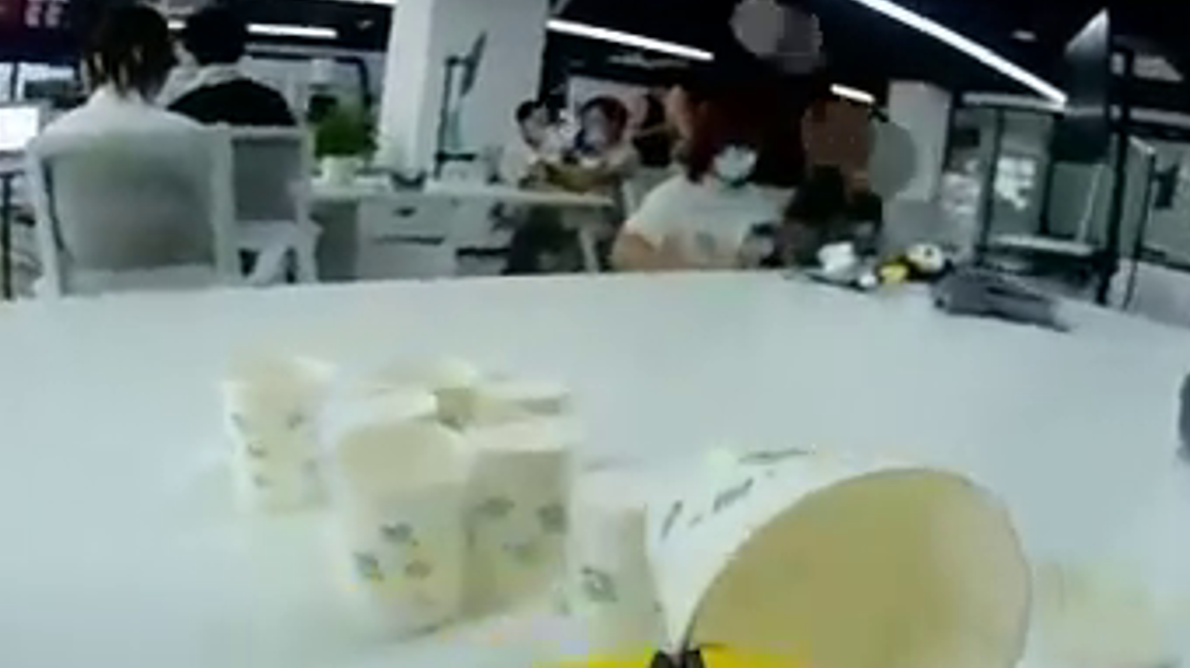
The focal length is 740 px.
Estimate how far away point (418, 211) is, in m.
2.592
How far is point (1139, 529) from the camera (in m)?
0.469
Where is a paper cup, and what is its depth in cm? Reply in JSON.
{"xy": [400, 470], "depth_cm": 29.7}
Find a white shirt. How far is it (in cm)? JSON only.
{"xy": [705, 215], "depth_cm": 192.1}
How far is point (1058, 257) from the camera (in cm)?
191.8
